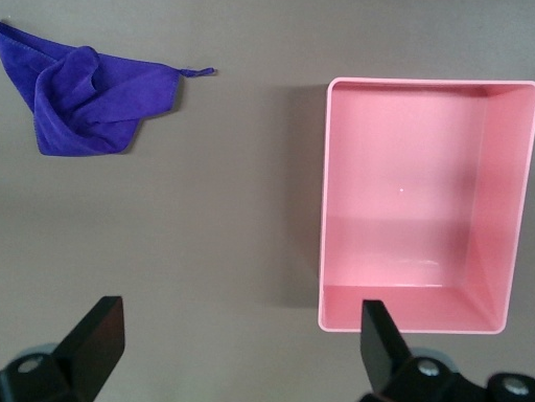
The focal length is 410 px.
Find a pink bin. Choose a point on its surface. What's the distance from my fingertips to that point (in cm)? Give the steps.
Where the fingertips would meet: pixel (246, 307), depth ≈ 16.4 cm
Pink bin: pixel (427, 160), depth ≈ 57.0 cm
Forward = object depth - fingertip depth = 57.0 - 16.4 = 40.6 cm
Right of the fingertips ≈ 22.9 cm
Down from the fingertips ≈ -5.8 cm
Distance = sqrt(forward^2 + right^2 + down^2) = sqrt(40.6^2 + 22.9^2 + (-5.8)^2) = 47.0 cm
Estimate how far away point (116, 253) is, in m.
0.611
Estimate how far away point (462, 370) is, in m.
0.643
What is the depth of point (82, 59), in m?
0.541
